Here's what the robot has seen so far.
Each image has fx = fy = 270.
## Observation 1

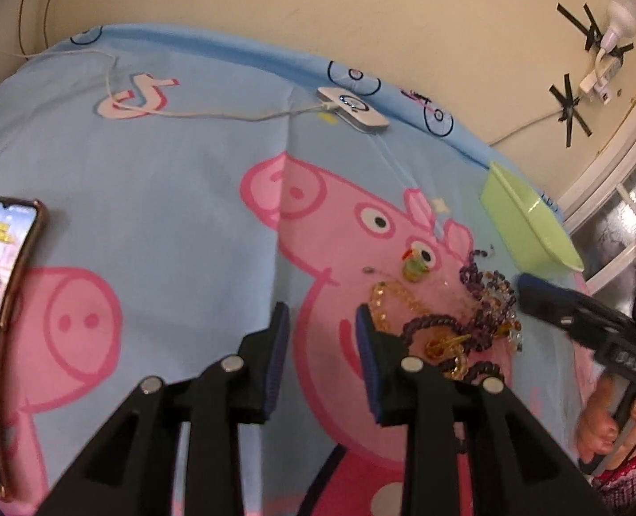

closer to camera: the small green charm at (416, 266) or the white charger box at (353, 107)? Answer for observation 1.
the small green charm
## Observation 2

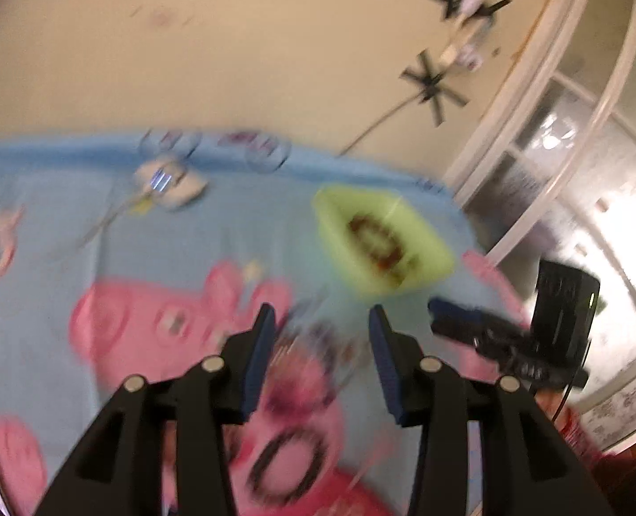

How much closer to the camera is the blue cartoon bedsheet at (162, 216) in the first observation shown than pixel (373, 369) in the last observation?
12.2 centimeters
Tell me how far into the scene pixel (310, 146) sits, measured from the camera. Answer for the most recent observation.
46.7 centimeters
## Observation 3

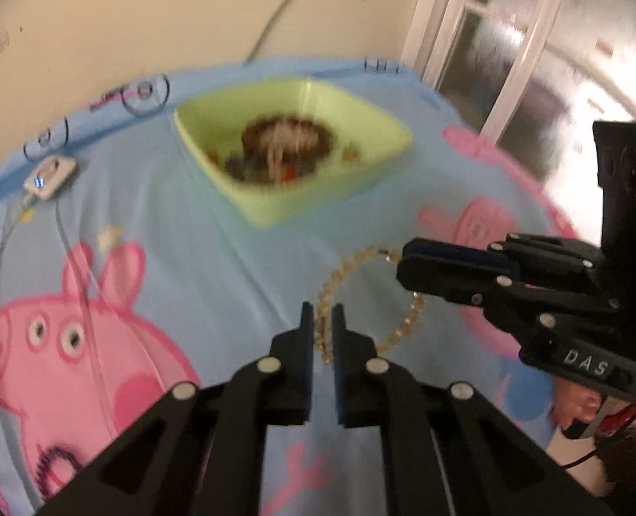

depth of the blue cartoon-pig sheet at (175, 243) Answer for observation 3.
18.3 centimeters
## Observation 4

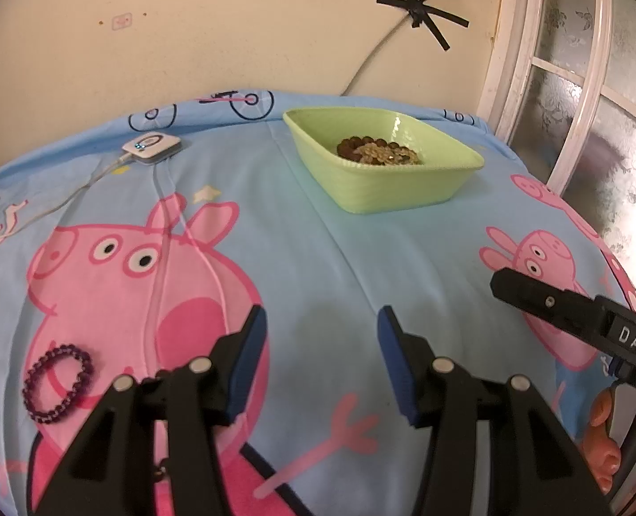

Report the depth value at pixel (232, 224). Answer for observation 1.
14.8 centimeters
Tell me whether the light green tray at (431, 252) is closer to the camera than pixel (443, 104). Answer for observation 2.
yes
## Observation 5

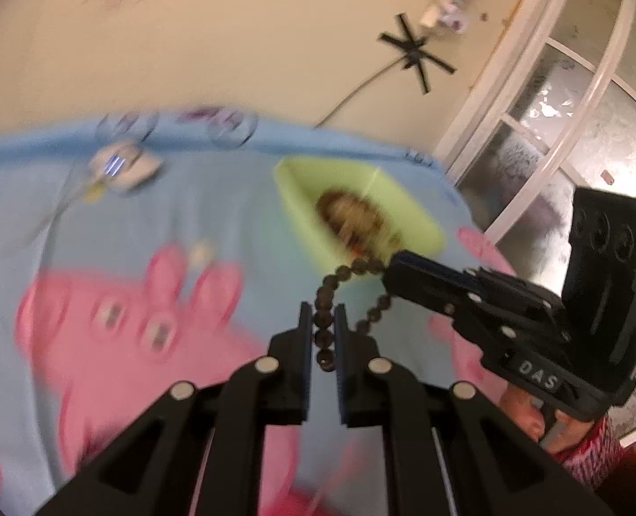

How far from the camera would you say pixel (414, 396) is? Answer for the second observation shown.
6.9 centimeters
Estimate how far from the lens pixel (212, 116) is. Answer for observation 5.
32.8 centimeters
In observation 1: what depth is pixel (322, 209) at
18.4 centimeters
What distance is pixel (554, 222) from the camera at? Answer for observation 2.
47.8 centimeters
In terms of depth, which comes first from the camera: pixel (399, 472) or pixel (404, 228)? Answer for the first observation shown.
pixel (399, 472)
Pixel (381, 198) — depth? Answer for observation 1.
22.1 centimeters
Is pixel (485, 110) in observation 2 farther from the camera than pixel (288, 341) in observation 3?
yes
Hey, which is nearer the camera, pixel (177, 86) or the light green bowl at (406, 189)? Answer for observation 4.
the light green bowl at (406, 189)
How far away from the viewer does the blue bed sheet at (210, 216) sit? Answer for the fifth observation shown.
26.9 centimeters
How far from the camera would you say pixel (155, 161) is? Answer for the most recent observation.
27.5 centimeters
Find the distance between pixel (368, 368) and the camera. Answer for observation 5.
7.2 centimeters
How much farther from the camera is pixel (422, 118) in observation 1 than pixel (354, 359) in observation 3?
28.3 centimeters
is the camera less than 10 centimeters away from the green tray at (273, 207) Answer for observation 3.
no
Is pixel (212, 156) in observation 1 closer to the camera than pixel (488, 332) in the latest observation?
no
